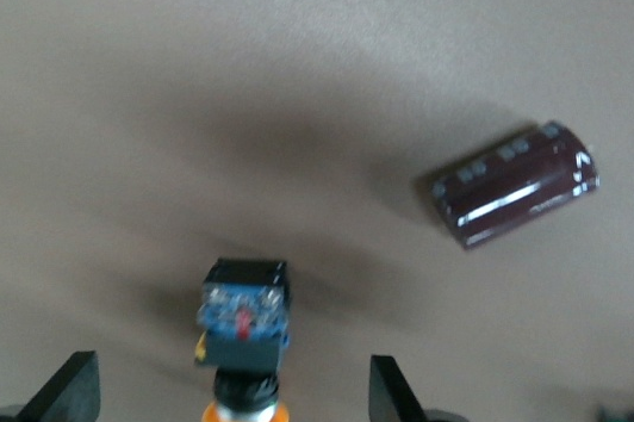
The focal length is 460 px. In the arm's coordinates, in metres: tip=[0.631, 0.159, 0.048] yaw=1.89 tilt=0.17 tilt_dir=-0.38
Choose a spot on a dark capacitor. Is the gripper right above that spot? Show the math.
Dark capacitor: at (514, 184)
Where the gripper would land: (247, 330)
Offset right in the image ~ 0.097 m
Offset up in the image ~ 0.062 m
Image right, in the arm's axes = (cos(yaw), sin(yaw)) = (cos(1.89), sin(1.89)) = (-0.314, 0.949)
Image up, in the arm's axes = (-sin(yaw), cos(yaw)) = (-0.949, -0.314)
Move = offset right * image right + offset up * image up = 0.097 * (-0.314, 0.949) + 0.062 * (-0.949, -0.314) = (-0.089, 0.073) m
Goal = tip + move = (0.631, 0.159) + (-0.089, 0.073) = (0.542, 0.232) m
Distance to move = sqrt((-0.089)**2 + 0.073**2) = 0.115 m
Lined up (within 0.02 m)? 0.115 >= 0.02, so no
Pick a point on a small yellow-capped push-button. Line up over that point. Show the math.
Small yellow-capped push-button: at (244, 360)
Where the gripper would land: (247, 330)
Offset right in the image ~ -0.001 m
Offset up in the image ~ -0.013 m
Image right, in the arm's axes = (cos(yaw), sin(yaw)) = (cos(1.89), sin(1.89)) = (-0.314, 0.949)
Image up, in the arm's axes = (-sin(yaw), cos(yaw)) = (-0.949, -0.314)
Move = offset right * image right + offset up * image up = -0.001 * (-0.314, 0.949) + (-0.013) * (-0.949, -0.314) = (0.013, 0.003) m
Goal = tip + move = (0.631, 0.159) + (0.013, 0.003) = (0.644, 0.162) m
Distance to move = sqrt(0.013**2 + 0.003**2) = 0.013 m
Lined up already (within 0.02 m)? 0.013 < 0.02, so yes
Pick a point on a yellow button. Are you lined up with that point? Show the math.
Yellow button: at (244, 396)
Where the gripper would land: (247, 330)
Offset right in the image ~ -0.002 m
Offset up in the image ~ -0.031 m
Image right, in the arm's axes = (cos(yaw), sin(yaw)) = (cos(1.89), sin(1.89)) = (-0.314, 0.949)
Image up, in the arm's axes = (-sin(yaw), cos(yaw)) = (-0.949, -0.314)
Move = offset right * image right + offset up * image up = -0.002 * (-0.314, 0.949) + (-0.031) * (-0.949, -0.314) = (0.030, 0.008) m
Goal = tip + move = (0.631, 0.159) + (0.030, 0.008) = (0.661, 0.167) m
Distance to move = sqrt(0.030**2 + 0.008**2) = 0.031 m
Lined up (within 0.02 m)? 0.031 >= 0.02, so no
